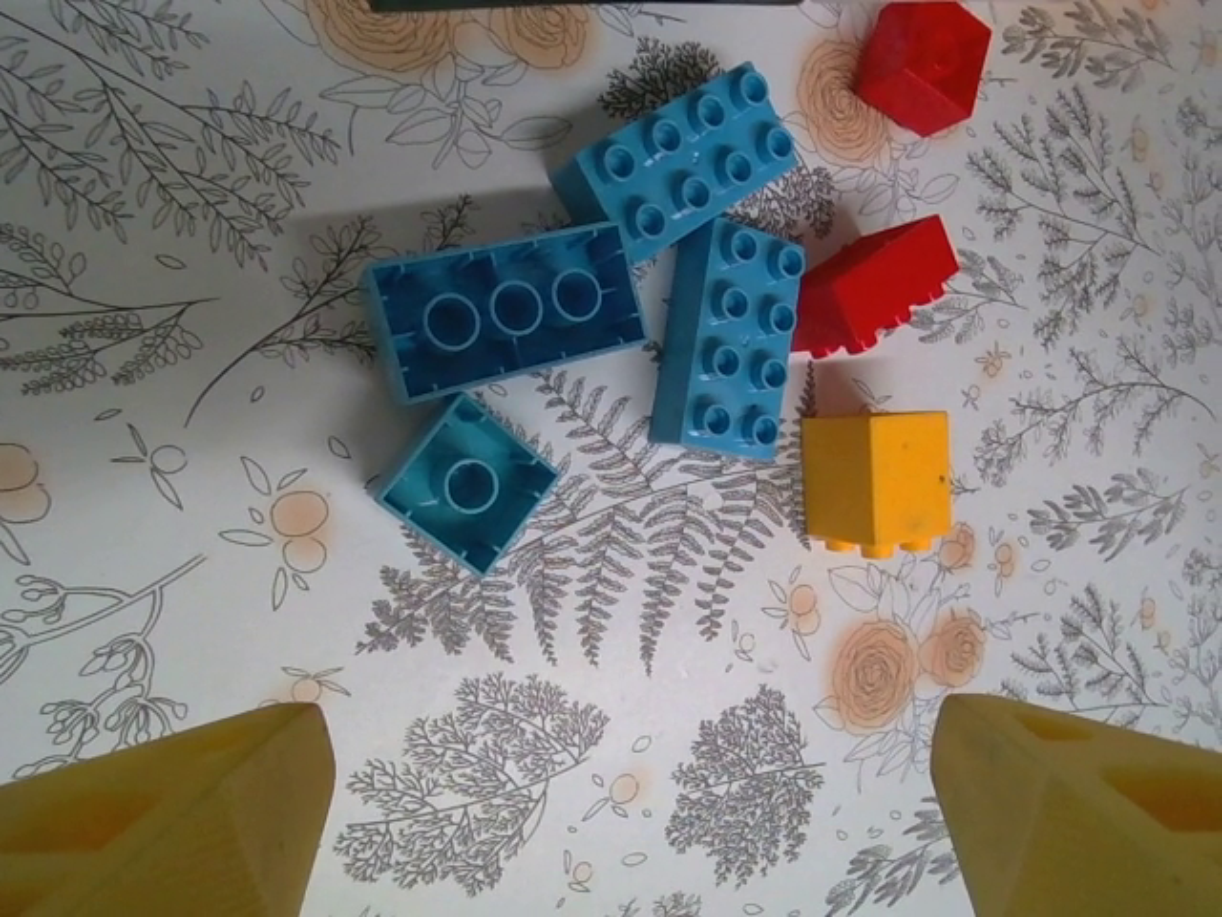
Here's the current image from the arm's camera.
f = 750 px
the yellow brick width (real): 1.7 in.
